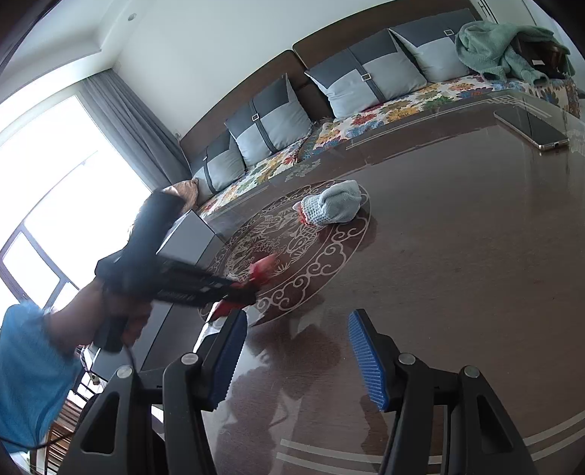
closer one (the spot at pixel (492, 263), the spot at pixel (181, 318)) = The spot at pixel (492, 263)
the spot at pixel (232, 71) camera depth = 1357 mm
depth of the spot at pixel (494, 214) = 167 mm
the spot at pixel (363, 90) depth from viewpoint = 1000 mm
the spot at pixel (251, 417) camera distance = 168 mm
